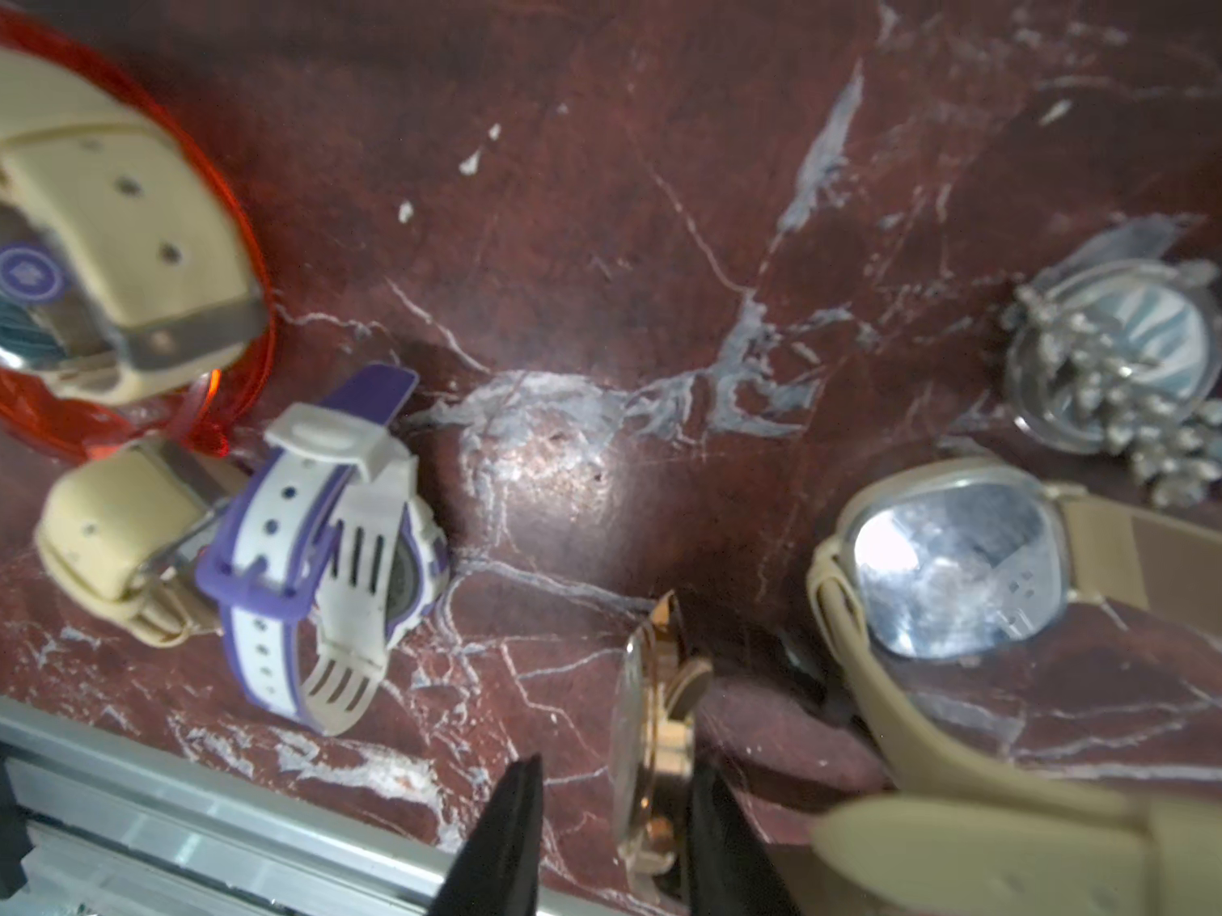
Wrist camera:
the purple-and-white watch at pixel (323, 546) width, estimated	1.7 inches
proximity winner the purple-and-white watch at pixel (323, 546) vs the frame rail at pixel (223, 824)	The purple-and-white watch
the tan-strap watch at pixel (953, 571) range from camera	3.8 inches
